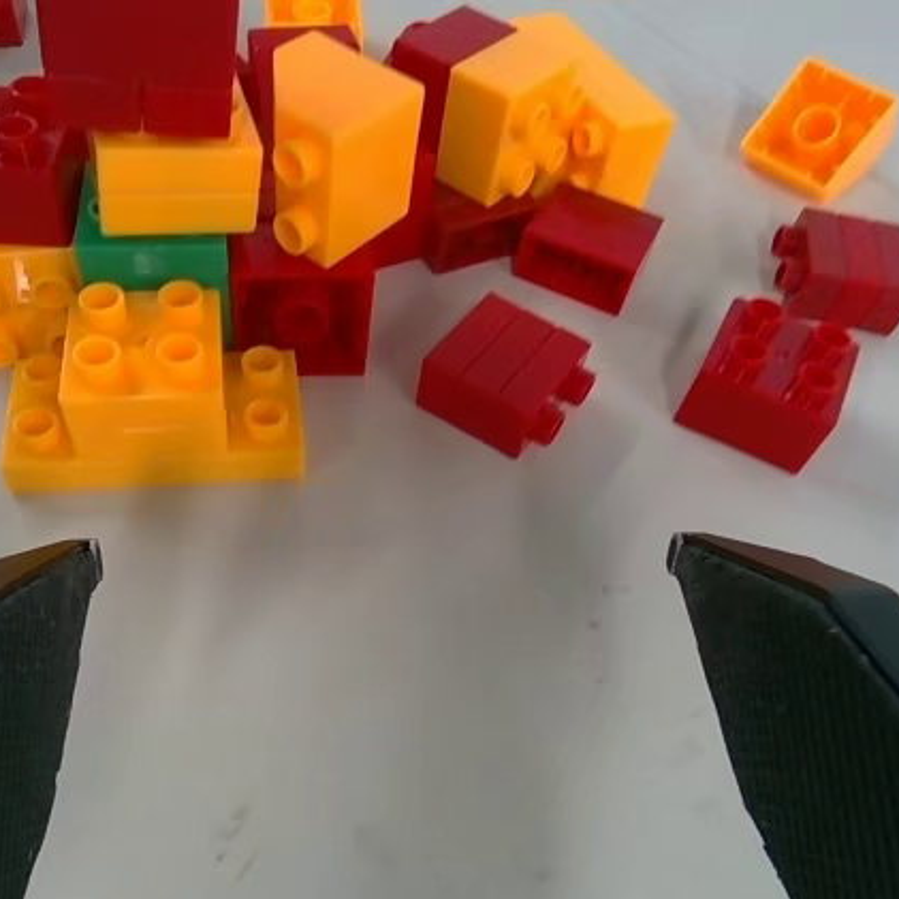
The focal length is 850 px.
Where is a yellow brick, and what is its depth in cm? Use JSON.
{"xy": [347, 118], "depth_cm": 15.7}
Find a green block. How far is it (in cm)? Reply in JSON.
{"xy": [133, 261], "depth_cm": 16.8}
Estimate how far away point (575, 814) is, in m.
0.142
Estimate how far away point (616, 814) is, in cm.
14.3
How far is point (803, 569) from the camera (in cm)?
8.3
